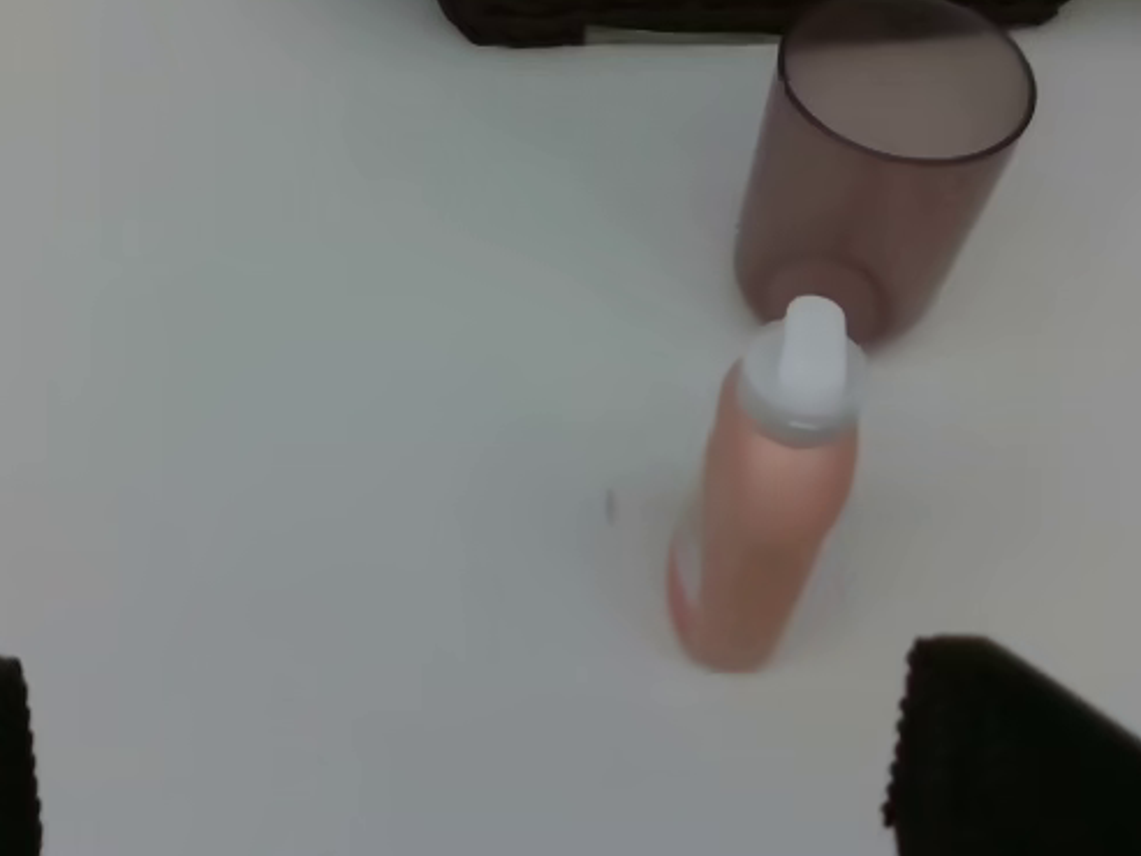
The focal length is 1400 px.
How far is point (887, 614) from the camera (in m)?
0.41
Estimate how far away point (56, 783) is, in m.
0.37
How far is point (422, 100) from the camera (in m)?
0.52
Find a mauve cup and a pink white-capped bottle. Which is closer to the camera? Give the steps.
Mauve cup: at (882, 153), depth ≈ 37.5 cm
Pink white-capped bottle: at (764, 526), depth ≈ 33.4 cm
Depths: 33.4 < 37.5
Closer to the camera: pink white-capped bottle
